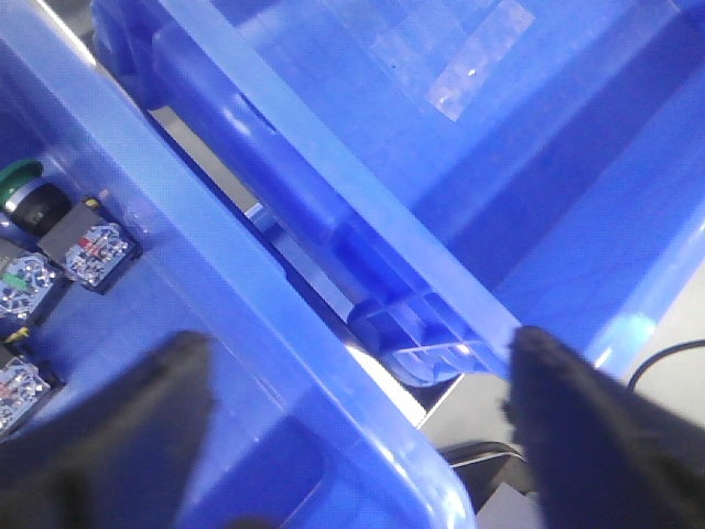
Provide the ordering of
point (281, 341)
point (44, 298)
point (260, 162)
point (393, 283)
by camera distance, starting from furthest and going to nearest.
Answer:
1. point (44, 298)
2. point (393, 283)
3. point (260, 162)
4. point (281, 341)

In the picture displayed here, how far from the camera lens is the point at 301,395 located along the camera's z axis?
252 mm

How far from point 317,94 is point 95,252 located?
0.637ft

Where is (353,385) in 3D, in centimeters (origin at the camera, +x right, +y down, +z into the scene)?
(0.0, 5.2, 19.7)

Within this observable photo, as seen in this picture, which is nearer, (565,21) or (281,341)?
(281,341)

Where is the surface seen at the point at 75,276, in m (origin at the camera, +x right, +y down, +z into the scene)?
(-0.153, 0.018, 0.302)

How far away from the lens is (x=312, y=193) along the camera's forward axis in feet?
0.73

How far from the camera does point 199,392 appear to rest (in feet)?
0.35

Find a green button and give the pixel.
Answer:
(22,182)

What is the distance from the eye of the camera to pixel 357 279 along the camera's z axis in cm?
29.7

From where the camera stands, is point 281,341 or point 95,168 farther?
point 95,168

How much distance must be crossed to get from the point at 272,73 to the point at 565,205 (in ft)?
0.95

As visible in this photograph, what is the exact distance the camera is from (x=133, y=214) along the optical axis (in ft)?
0.94

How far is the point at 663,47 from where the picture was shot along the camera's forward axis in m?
0.49

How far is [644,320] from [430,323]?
8.9cm

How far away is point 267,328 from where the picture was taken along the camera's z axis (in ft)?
0.67

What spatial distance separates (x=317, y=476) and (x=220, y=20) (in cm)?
26.0

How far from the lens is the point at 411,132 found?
41.7 cm
